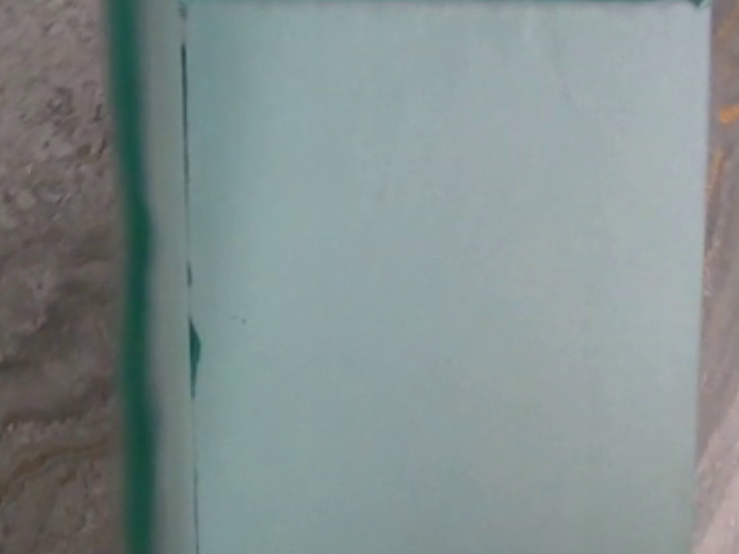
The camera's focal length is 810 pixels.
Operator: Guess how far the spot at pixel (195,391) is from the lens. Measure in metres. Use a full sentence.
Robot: The distance between the lens and the spot at pixel (195,391) is 0.063 metres.
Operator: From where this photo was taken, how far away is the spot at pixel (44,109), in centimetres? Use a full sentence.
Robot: The spot at pixel (44,109) is at a depth of 17.2 centimetres.
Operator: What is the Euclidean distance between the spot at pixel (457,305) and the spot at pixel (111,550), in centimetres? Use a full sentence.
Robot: The Euclidean distance from the spot at pixel (457,305) to the spot at pixel (111,550) measures 14.0 centimetres.
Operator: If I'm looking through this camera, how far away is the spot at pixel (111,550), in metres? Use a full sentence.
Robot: From where the picture was taken, the spot at pixel (111,550) is about 0.174 metres away.
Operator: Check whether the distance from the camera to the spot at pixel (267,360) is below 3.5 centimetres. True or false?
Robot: False
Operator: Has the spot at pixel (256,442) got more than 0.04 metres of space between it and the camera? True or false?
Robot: True
